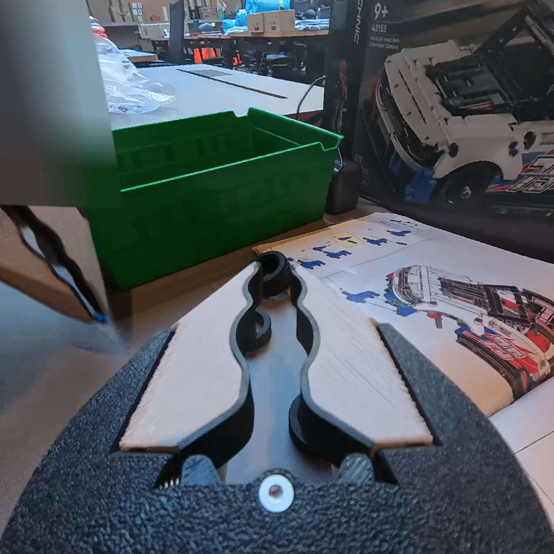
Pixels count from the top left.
Query: distance camera the surface at (x=230, y=262)
Answer in metres. Just the number.
Result: 0.349
Query: Now determine: the surface at (x=398, y=439) or the surface at (x=492, y=387), which is farther from the camera?
Result: surface at (x=492, y=387)
Query: Do you think the surface at (x=385, y=333) or the surface at (x=36, y=396) is closer to the camera?
Result: surface at (x=385, y=333)
Query: Who's farther from the camera here, the surface at (x=407, y=53) or the surface at (x=87, y=359)?
Result: surface at (x=407, y=53)
